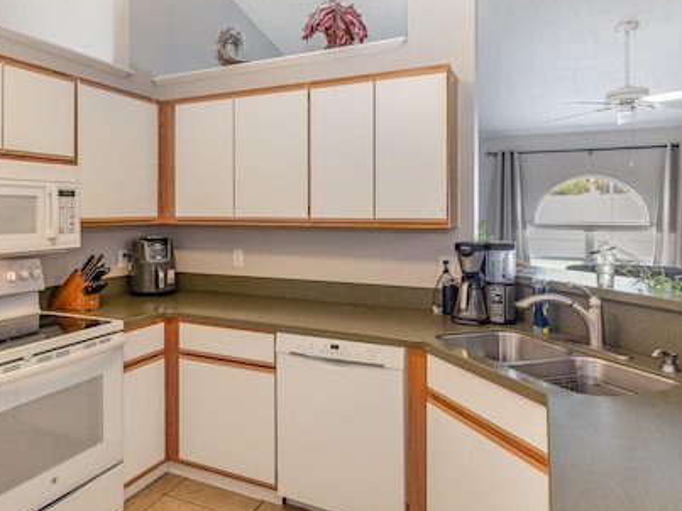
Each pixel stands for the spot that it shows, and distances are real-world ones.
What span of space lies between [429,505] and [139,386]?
1.33 meters

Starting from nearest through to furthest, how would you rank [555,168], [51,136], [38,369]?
[38,369]
[51,136]
[555,168]

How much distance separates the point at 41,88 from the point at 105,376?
4.33 ft

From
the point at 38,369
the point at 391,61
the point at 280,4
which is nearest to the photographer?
the point at 38,369

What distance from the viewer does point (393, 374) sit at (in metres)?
2.12

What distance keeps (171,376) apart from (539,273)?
6.15 ft

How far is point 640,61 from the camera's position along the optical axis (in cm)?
472

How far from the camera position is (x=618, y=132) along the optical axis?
6.83m

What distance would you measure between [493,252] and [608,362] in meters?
0.63

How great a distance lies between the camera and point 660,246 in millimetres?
6734

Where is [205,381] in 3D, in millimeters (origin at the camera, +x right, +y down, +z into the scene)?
(-660, 602, 2443)

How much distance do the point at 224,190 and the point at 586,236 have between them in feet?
19.1

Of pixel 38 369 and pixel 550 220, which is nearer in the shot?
pixel 38 369

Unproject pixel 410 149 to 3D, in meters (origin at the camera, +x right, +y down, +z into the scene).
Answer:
(0.30, -0.49, 2.37)

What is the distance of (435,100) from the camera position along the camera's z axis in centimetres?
231

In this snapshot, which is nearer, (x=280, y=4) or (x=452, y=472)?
(x=452, y=472)

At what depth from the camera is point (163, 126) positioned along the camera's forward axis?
112 inches

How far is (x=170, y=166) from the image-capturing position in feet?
9.36

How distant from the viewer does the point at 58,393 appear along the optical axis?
189 centimetres

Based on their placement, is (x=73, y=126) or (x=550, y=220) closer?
(x=73, y=126)

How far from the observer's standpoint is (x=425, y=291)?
2.69 m

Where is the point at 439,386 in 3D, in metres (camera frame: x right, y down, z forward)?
(0.35, 0.48, 2.02)

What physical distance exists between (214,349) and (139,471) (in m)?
0.66
